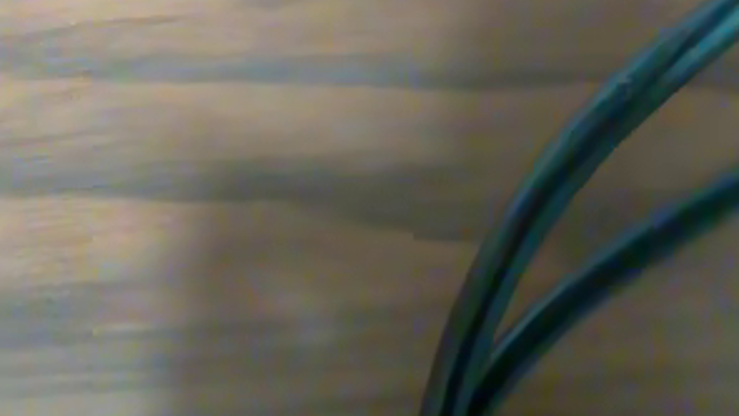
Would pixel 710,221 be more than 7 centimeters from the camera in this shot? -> Yes
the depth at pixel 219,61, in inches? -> I'd say 4.2 inches.
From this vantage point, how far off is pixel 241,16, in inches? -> 4.2 inches from the camera.
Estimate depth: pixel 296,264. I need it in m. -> That's 0.102 meters.
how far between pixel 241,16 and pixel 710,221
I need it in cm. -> About 6.3 centimeters, straight-line.
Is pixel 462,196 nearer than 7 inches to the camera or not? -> Yes
